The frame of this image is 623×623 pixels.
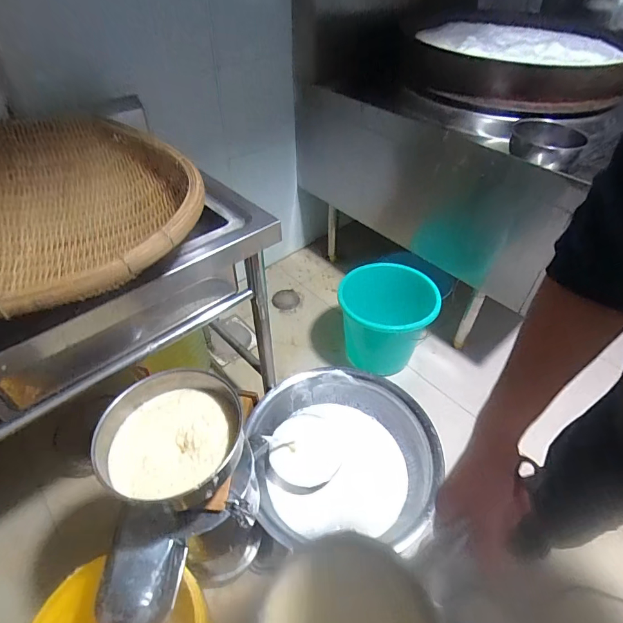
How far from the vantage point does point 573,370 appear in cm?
44.7

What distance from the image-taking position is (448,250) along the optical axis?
1314mm

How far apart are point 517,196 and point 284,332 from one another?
3.189 feet

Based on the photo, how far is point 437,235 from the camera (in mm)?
1268

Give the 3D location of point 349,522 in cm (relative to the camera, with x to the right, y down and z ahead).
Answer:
(10.8, 60.5, 114.5)

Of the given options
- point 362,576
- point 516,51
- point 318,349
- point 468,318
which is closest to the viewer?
point 362,576

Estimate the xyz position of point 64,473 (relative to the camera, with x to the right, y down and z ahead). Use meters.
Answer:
(-0.765, 0.500, 1.233)

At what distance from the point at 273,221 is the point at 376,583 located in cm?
63.8

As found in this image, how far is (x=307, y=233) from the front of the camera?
78.53 inches

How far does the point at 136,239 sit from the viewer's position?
773 millimetres

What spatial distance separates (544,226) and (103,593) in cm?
142.3

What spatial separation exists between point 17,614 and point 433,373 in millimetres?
1413

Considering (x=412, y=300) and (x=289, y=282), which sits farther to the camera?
(x=289, y=282)

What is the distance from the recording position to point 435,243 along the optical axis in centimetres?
129.1

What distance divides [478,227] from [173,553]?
3.812 feet

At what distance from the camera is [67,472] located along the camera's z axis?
124.0 cm

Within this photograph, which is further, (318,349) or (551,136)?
(318,349)

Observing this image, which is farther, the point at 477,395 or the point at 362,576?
the point at 477,395

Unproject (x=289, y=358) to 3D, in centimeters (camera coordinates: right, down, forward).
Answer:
(-8.8, 18.7, 157.4)

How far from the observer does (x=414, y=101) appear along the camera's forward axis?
4.078 ft

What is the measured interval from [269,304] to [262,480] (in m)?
0.85

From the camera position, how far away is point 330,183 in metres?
1.60

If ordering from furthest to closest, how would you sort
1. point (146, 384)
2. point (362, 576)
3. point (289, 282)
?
point (289, 282), point (146, 384), point (362, 576)
